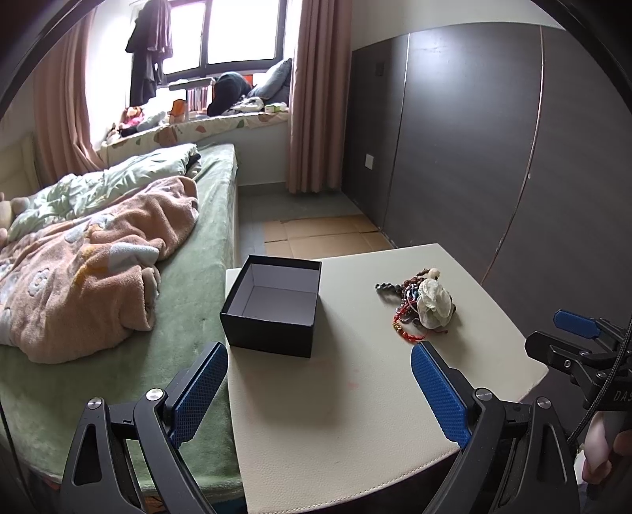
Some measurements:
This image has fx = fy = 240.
Operator: Estimate how far from the lens the spot at pixel (262, 444) is. (in centimetres) Leave out the unit.
Robot: 19.1
Operator: Along the viewing direction, how far away is the spot at pixel (205, 396), in centimetres? Leave out the unit.
Robot: 8.1
Operator: Out of the spot at pixel (321, 282) and the spot at pixel (468, 213), which is closer in?
Robot: spot at pixel (321, 282)
Operator: Find the real distance, not the image one, between the spot at pixel (262, 444) and the spot at pixel (249, 135). (in centimetres) Leave out the unit.
Robot: 176.2
